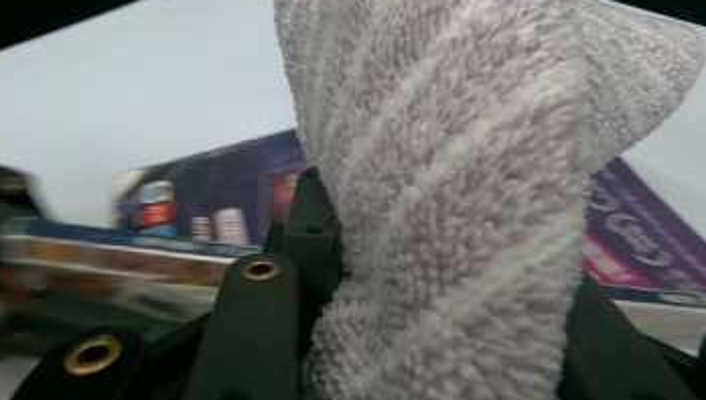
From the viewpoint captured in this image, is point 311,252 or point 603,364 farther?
point 311,252

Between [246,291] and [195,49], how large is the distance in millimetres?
318

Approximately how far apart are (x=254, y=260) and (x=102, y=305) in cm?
5.5

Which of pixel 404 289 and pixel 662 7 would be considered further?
pixel 662 7

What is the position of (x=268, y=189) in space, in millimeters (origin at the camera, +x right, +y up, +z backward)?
(-43, 5, -226)

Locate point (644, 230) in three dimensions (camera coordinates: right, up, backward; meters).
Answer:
(0.133, -0.014, -0.203)

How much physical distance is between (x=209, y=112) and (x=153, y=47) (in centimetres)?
11.0

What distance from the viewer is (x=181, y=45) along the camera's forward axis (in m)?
0.35

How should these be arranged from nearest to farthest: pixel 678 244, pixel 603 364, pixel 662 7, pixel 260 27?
1. pixel 603 364
2. pixel 678 244
3. pixel 260 27
4. pixel 662 7

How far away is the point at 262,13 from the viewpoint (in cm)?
37.6

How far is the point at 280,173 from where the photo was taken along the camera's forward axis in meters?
0.23

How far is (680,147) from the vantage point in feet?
0.80

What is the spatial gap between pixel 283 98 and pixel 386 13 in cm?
23.5

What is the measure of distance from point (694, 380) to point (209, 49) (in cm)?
35.0

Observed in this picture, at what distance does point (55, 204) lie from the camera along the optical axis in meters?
0.24

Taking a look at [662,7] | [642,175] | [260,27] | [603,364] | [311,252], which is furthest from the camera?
[662,7]

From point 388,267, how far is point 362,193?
0.01 metres

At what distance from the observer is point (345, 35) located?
0.08 meters

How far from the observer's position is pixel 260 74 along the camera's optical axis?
1.030ft

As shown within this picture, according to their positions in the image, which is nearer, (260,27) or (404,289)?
(404,289)

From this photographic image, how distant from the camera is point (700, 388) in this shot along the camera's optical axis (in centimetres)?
6.3

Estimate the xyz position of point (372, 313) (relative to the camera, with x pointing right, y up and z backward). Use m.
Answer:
(0.003, -0.020, -0.078)

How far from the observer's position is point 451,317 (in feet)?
0.20
